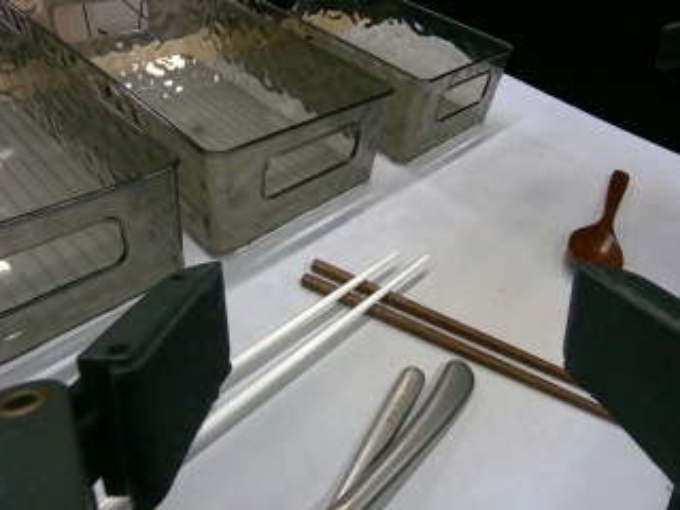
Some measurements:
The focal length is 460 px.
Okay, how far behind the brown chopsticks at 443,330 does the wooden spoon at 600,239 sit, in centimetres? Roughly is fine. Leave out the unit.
6
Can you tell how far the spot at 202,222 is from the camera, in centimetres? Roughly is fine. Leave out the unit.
27
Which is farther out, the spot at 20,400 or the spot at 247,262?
spot at 247,262
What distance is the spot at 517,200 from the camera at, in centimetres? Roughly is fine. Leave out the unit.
38
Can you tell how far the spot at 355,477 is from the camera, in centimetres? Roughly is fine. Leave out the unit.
21
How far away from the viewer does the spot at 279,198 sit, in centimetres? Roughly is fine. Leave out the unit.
29
